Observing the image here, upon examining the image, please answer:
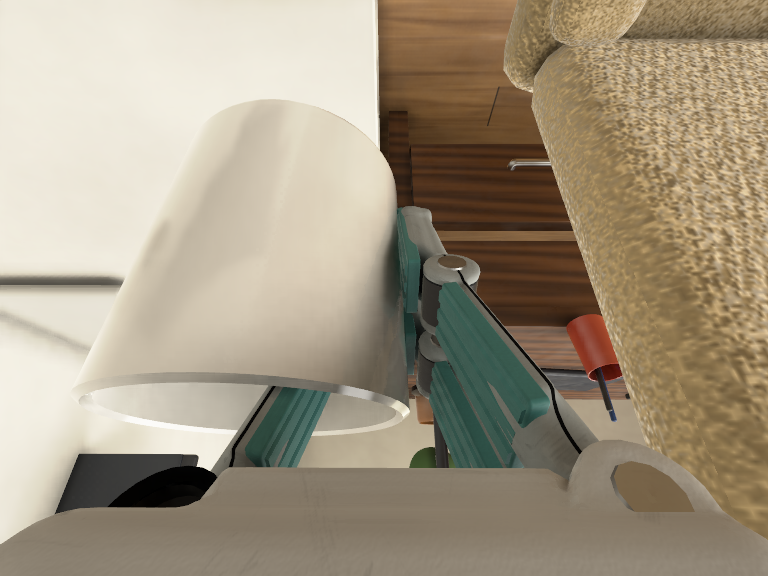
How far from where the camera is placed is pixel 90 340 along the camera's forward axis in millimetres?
596

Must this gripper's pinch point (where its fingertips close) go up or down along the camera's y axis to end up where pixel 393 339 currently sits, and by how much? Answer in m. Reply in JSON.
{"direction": "down", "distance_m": 0.019}

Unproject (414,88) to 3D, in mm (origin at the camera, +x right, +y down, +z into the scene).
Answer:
(91, -598, 1006)

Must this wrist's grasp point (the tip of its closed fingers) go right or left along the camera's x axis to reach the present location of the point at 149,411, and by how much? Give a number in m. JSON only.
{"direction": "left", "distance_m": 0.078}

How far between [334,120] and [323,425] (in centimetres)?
11.5

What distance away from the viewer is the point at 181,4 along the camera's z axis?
0.621 feet

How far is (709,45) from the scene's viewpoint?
341 mm

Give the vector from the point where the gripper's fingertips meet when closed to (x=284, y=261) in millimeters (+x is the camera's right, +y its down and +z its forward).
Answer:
(-24, -2, -51)

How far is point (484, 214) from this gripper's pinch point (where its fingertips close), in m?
0.748

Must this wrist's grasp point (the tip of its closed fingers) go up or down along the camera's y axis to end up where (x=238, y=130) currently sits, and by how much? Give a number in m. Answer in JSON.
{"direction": "up", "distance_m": 0.043}

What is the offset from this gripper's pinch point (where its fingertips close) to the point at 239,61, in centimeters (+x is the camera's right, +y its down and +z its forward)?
(-9.4, -14.1, 8.5)

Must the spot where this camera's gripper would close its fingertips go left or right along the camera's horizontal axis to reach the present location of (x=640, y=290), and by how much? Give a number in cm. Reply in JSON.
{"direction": "right", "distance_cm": 17.5}

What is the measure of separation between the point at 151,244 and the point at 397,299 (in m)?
0.068

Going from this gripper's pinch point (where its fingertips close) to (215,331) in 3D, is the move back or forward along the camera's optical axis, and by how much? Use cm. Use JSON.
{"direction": "back", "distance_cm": 6.3}

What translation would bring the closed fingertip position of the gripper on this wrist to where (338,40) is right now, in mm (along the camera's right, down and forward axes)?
(-29, -146, 74)

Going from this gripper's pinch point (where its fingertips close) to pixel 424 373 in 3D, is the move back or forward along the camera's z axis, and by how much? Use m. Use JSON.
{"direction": "back", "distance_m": 0.028}

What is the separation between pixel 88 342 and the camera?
605mm

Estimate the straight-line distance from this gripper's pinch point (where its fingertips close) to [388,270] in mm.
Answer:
28

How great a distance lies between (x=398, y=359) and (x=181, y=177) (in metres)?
0.084

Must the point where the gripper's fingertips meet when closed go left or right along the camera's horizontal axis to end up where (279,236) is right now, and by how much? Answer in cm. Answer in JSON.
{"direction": "left", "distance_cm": 2.6}
